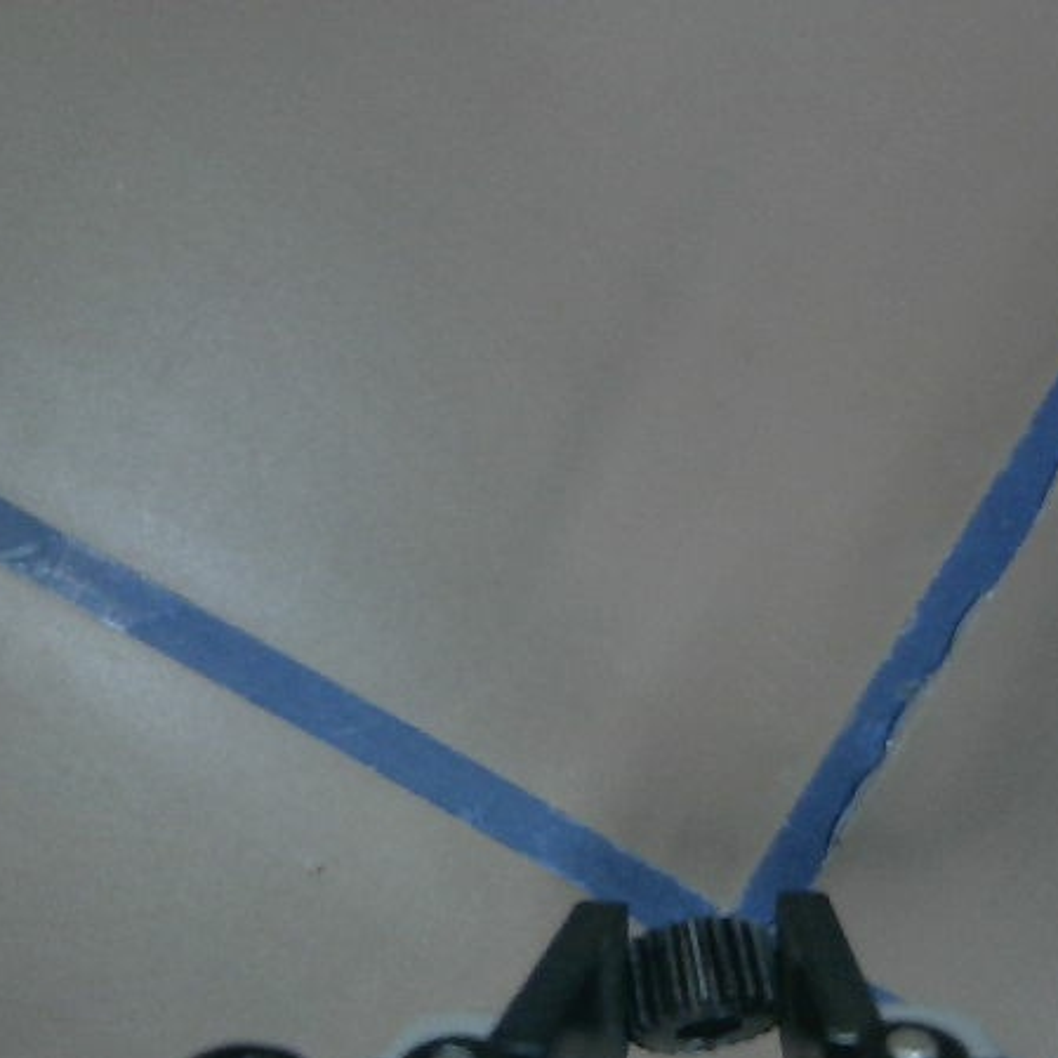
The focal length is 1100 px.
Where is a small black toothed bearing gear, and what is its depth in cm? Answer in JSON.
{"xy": [701, 971], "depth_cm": 13.9}
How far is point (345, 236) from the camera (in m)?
0.181
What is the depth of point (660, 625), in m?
0.187
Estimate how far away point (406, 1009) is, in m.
0.191
